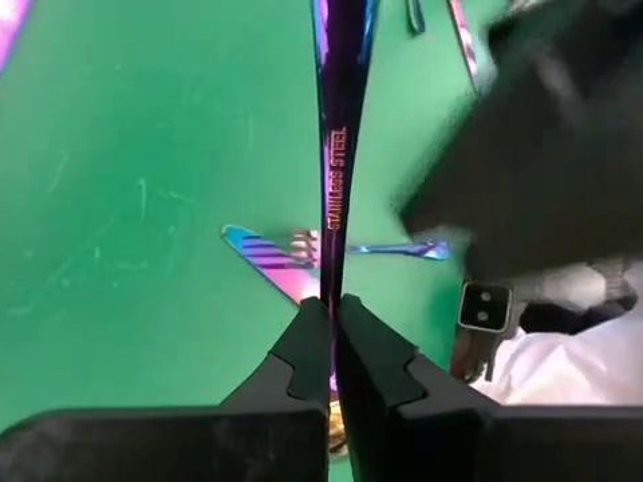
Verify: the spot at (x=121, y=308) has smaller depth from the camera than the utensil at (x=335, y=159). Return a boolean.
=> False
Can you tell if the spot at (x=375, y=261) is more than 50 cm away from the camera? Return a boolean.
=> False
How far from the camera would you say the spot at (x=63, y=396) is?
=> 17.5 cm.
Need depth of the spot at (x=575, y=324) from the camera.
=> 105.7 cm.
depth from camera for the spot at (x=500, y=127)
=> 11.3 cm.
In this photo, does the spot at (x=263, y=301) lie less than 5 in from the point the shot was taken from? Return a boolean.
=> False
